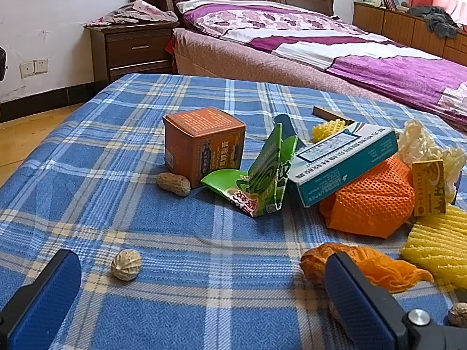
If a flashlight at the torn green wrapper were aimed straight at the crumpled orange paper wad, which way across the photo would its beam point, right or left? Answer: right
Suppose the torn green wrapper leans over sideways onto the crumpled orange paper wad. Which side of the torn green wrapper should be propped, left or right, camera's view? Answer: right
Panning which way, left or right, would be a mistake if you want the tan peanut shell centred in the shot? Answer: right
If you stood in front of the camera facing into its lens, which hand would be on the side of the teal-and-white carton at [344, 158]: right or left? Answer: left
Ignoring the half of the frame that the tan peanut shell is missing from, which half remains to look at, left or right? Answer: left
